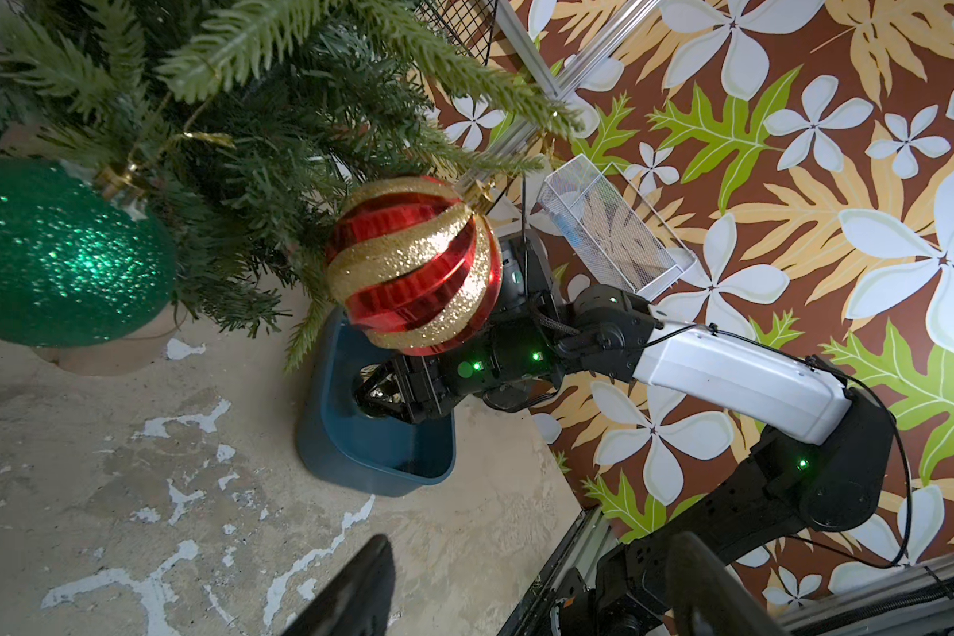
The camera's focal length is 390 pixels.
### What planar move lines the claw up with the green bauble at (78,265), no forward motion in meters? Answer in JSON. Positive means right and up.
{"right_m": -0.139, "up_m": 0.054}

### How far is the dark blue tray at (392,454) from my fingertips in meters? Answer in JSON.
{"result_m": 0.411}

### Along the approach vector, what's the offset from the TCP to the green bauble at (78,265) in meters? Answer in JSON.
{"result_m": 0.052}

